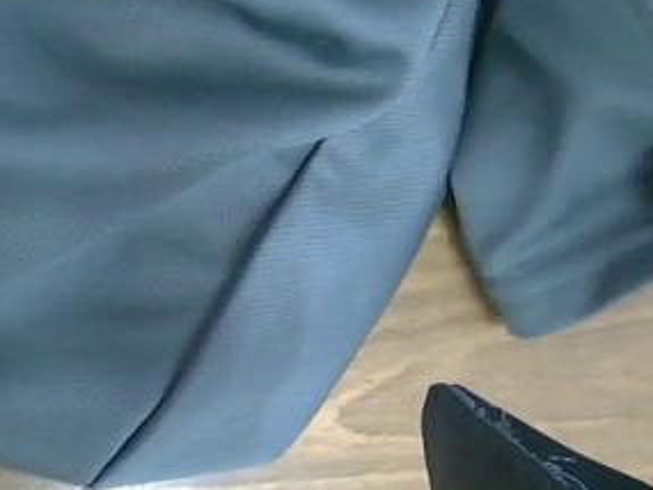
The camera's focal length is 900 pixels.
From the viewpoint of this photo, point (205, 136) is 7.0in away.
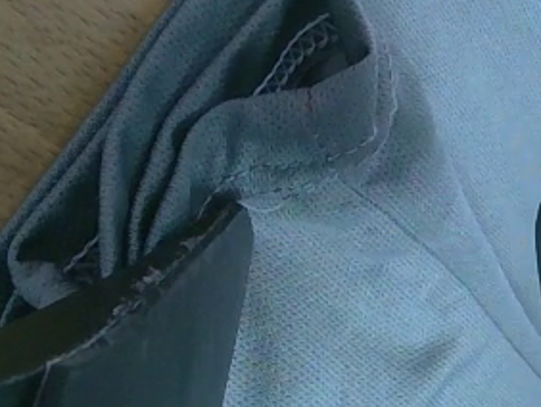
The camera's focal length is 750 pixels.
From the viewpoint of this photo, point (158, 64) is 5.4in away.
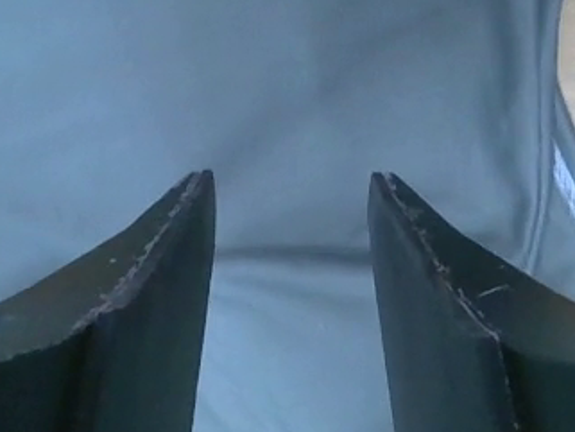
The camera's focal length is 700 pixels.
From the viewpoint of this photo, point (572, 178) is 7.9in away.
